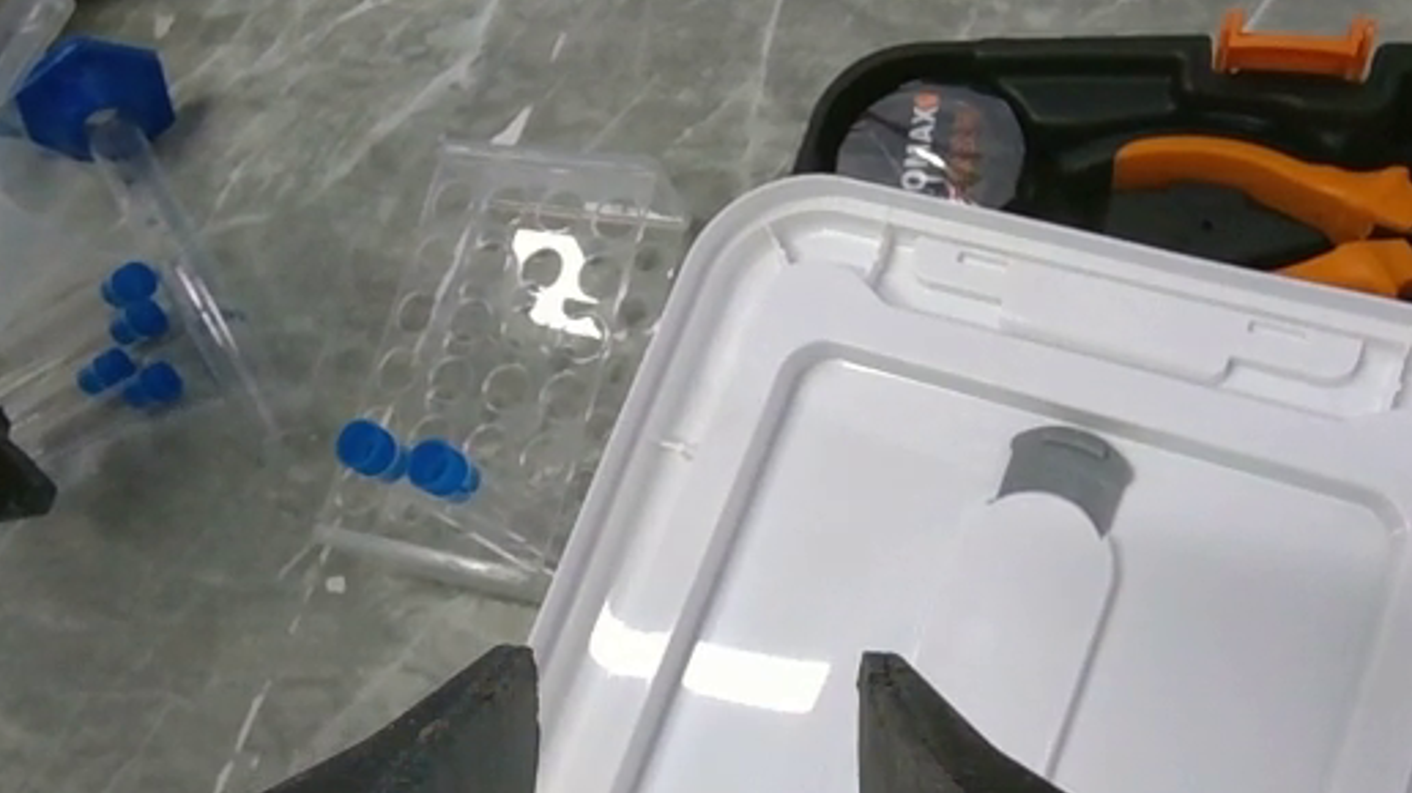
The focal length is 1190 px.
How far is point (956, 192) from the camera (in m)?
0.326
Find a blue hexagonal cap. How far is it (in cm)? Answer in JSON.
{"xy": [99, 75], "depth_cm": 41.9}
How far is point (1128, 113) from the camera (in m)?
0.320
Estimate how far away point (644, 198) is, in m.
0.388
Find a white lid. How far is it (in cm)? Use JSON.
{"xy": [1268, 668], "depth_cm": 26.6}
